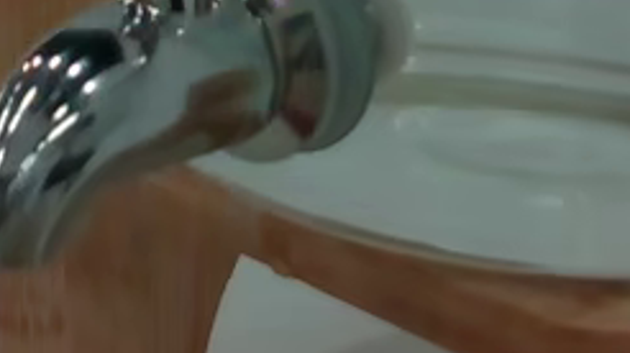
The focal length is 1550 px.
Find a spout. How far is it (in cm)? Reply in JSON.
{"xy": [137, 88], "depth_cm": 20.7}
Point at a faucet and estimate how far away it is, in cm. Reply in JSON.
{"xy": [239, 47], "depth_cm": 21.6}
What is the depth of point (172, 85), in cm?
21.0
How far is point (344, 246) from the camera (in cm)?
24.2
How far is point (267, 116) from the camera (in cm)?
22.3
